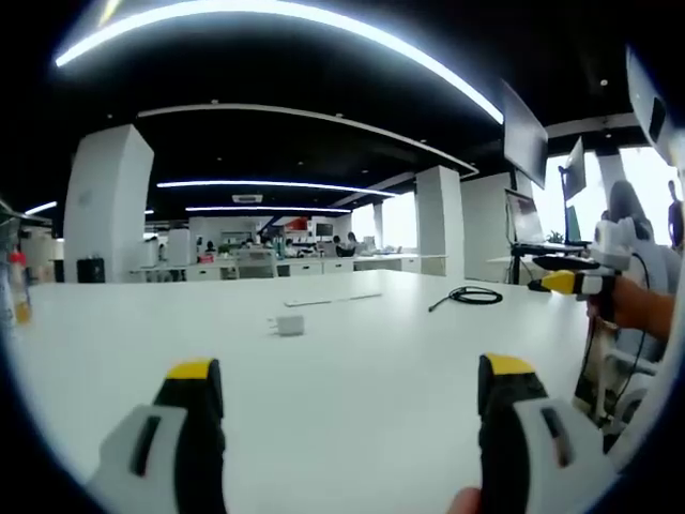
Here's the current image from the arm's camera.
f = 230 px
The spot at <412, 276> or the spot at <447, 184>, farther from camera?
The spot at <447, 184>.
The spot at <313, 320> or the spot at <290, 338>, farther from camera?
The spot at <313, 320>.
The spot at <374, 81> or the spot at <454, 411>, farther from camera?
The spot at <374, 81>.
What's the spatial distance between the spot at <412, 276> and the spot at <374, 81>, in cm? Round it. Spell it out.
Two hundred thirty-nine centimetres.
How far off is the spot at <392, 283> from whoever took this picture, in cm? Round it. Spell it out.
Eighty-seven centimetres.
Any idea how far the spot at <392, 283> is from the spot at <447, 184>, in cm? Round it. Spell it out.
Four hundred twenty-eight centimetres.
